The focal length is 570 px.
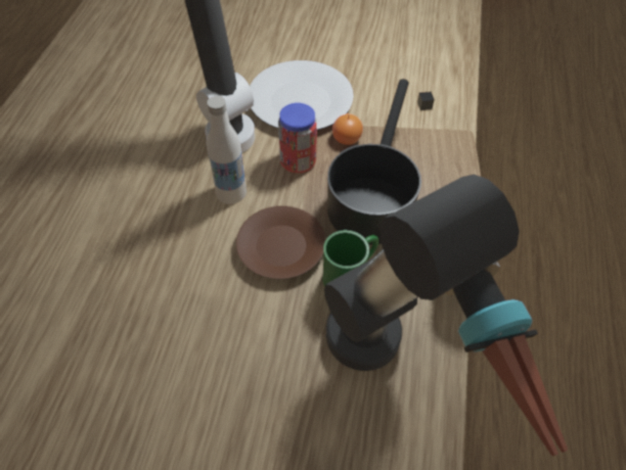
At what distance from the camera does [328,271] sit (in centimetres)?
95.0

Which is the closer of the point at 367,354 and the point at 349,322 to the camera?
the point at 349,322

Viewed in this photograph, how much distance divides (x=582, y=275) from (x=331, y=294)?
5.370 feet

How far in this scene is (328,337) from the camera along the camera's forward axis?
911mm

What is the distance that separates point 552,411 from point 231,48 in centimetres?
112.2

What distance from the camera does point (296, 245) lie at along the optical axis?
104.9 cm

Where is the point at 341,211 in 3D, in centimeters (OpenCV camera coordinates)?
(5.1, -4.1, 101.3)

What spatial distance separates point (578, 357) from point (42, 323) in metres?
1.699

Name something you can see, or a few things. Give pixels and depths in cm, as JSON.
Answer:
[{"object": "block", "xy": [425, 101], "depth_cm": 125.1}, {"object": "pot", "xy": [372, 179], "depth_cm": 114.5}, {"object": "jar", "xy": [297, 137], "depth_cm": 107.1}, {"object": "plate", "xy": [301, 88], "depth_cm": 130.6}]

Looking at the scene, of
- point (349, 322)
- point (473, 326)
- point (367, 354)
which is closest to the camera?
point (473, 326)

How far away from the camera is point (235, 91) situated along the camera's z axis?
43.12 inches

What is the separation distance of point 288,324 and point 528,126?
2042 mm

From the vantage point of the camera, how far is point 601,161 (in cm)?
247.8

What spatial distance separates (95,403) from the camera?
34.47 inches

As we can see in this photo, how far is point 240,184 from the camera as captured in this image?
1079 millimetres

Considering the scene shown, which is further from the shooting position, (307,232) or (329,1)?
(329,1)

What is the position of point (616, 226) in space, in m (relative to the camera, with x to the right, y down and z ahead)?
(1.212, -0.033, 2.268)

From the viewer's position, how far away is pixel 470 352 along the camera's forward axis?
6.377 ft
